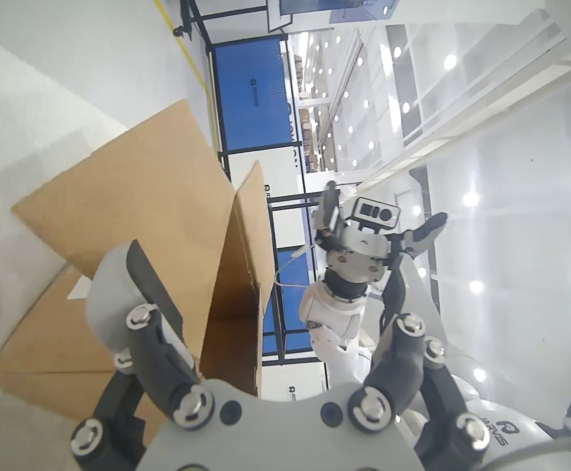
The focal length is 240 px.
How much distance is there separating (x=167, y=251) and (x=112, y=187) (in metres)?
0.047

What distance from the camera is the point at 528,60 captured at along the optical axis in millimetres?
3221

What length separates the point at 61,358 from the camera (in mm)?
145

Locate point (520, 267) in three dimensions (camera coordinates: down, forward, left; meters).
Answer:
(0.521, 3.687, -3.846)

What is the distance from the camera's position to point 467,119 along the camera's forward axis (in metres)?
3.749

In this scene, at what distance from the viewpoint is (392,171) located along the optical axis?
5.263m

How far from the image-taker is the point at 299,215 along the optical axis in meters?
3.220

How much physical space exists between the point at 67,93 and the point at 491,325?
228.69 inches

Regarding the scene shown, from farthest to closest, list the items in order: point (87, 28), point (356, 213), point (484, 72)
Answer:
point (484, 72), point (87, 28), point (356, 213)

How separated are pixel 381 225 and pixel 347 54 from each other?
571.2 cm

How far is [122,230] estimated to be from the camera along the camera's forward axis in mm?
120

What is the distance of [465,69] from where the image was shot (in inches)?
147.75

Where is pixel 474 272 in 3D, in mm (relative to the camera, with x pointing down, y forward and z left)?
(681, 4299, -3521)

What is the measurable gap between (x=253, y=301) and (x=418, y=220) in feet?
18.703

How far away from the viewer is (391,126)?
485.8 cm

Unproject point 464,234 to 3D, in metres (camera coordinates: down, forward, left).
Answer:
(-0.018, 4.408, -3.371)

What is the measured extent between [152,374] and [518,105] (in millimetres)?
5646

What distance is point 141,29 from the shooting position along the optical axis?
1.515m

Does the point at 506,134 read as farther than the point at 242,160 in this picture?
Yes

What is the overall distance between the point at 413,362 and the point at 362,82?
6.176 meters

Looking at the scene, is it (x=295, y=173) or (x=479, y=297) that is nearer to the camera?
(x=295, y=173)

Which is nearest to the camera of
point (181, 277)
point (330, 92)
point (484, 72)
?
point (181, 277)

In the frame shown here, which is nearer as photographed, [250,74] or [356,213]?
[356,213]
